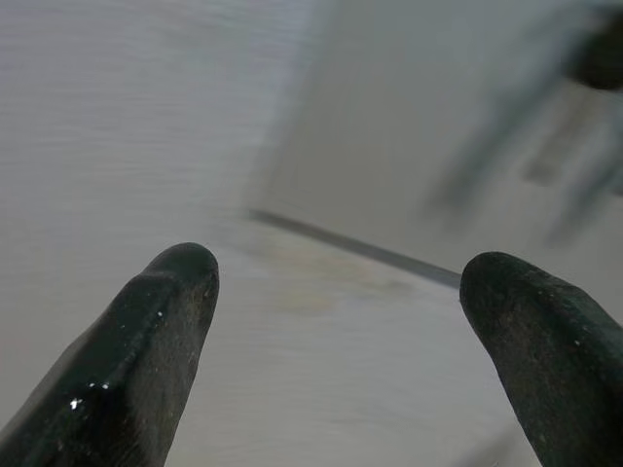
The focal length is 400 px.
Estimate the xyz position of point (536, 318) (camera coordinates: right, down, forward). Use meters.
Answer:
(0.041, 0.016, 0.073)

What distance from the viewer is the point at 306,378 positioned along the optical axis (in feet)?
0.86

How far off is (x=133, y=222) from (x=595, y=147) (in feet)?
0.79

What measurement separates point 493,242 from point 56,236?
23.7cm

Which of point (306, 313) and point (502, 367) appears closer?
point (502, 367)

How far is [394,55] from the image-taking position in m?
0.18

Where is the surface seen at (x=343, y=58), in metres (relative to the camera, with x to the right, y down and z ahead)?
(0.012, -0.078, 0.176)

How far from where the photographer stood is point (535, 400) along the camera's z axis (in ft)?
0.24

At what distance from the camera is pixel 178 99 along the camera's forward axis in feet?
0.59

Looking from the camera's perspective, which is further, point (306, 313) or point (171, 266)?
point (306, 313)

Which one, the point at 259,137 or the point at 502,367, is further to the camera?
the point at 259,137

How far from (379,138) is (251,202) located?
2.83 inches

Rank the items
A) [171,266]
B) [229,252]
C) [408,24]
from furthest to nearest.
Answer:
[229,252] > [408,24] > [171,266]

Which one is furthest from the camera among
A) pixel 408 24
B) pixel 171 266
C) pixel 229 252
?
pixel 229 252

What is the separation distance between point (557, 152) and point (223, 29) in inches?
6.74

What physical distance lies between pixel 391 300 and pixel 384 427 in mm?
114

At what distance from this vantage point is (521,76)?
0.18 m

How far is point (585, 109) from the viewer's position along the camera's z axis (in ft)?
0.62

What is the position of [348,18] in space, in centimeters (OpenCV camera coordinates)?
(1.4, -9.2, 16.9)

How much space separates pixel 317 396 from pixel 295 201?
144 millimetres

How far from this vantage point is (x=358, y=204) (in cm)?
20.8

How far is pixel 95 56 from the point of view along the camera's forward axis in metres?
0.17

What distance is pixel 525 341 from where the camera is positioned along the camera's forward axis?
0.08 metres
